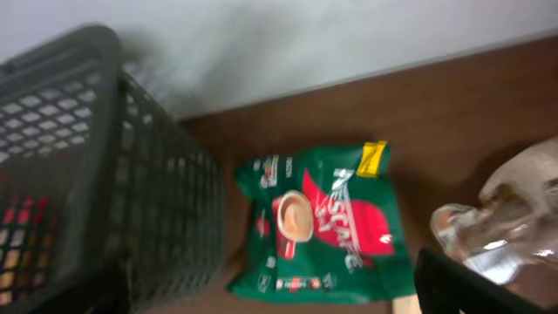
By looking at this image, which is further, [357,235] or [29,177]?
[29,177]

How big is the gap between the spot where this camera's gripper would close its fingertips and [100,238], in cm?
17.7

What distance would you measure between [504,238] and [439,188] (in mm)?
99

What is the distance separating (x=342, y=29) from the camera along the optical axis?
379 millimetres

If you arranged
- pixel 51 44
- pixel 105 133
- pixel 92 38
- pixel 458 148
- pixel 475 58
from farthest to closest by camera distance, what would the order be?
pixel 475 58 → pixel 458 148 → pixel 51 44 → pixel 92 38 → pixel 105 133

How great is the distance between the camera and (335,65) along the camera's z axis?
44.6 cm

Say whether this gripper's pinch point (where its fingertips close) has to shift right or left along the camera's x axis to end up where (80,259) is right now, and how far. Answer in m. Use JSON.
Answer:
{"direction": "left", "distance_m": 0.130}

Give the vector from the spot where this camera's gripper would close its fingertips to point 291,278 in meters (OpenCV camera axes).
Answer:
(0.017, 0.101, 0.219)

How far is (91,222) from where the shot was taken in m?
0.20

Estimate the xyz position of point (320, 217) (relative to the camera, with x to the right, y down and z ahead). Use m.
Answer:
(0.054, 0.076, 0.351)

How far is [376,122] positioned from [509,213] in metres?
0.20

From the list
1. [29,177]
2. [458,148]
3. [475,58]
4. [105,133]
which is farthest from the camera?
[29,177]

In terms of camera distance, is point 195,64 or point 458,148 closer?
point 458,148

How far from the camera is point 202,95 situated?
513 mm

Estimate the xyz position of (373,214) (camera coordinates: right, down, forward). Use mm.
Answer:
(122, 73, 354)

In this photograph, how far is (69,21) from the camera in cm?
35.4

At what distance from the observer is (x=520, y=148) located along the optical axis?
1.174 ft

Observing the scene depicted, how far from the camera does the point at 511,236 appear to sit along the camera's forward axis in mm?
284

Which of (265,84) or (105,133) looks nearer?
(105,133)

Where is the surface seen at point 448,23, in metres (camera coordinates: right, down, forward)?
(0.230, -0.176, 0.374)

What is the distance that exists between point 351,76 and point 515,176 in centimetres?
26.3

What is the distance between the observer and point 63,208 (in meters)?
0.52

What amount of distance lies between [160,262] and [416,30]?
428mm

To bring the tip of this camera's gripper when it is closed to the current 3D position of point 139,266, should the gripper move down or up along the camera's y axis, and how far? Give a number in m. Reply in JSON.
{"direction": "down", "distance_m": 0.066}

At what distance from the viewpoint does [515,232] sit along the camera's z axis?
28.7 centimetres

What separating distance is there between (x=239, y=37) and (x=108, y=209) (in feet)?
0.91
